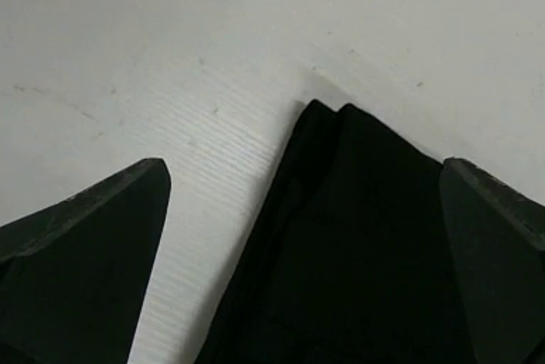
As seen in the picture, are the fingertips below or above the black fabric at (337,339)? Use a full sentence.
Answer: In the picture, the fingertips are above the black fabric at (337,339).
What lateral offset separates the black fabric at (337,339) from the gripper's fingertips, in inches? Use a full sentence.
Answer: The lateral move that lines the hand up with the black fabric at (337,339) is 0.6in to the right.
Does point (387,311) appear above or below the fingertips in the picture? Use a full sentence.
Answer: In the picture, point (387,311) is below the fingertips.
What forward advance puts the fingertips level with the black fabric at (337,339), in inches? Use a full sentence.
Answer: The forward offset of the black fabric at (337,339) from the gripper's fingertips along the gripper's axis is 0.6in.
